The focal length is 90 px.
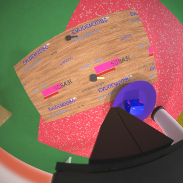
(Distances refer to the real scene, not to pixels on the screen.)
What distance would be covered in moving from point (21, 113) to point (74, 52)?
1.837 metres

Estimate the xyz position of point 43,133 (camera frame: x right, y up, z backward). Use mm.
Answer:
(-274, -245, -451)

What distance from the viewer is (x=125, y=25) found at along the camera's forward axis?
0.891 ft

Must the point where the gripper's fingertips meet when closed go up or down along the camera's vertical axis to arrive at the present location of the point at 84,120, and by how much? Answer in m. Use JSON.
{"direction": "down", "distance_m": 0.109}

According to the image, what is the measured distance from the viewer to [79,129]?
433 mm

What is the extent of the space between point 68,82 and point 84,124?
0.698 feet

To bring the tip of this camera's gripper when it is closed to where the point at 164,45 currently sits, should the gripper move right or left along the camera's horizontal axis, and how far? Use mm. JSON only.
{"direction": "right", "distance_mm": 304}

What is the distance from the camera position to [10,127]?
1607mm

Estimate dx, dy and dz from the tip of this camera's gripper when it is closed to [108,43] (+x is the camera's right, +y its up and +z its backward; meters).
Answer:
(0.038, 0.193, -0.196)

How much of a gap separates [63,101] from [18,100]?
61.36 inches

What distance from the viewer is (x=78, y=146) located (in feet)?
1.599

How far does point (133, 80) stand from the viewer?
0.350 m

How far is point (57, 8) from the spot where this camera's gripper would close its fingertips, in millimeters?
1452

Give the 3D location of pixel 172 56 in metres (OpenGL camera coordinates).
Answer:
(0.392, 0.164, -0.309)

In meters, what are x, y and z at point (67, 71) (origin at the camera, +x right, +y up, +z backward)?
(-0.089, 0.073, -0.332)

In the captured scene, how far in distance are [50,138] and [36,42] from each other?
4.031 feet

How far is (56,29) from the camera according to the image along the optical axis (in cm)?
97.8

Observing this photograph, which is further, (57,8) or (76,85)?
(57,8)

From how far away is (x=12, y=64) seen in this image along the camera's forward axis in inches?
43.20

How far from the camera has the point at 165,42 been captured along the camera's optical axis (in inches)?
11.34

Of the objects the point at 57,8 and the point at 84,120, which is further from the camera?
the point at 57,8

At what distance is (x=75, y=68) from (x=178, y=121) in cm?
182.7

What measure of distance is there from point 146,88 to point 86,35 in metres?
0.313

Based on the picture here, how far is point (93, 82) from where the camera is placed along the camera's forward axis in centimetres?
35.0
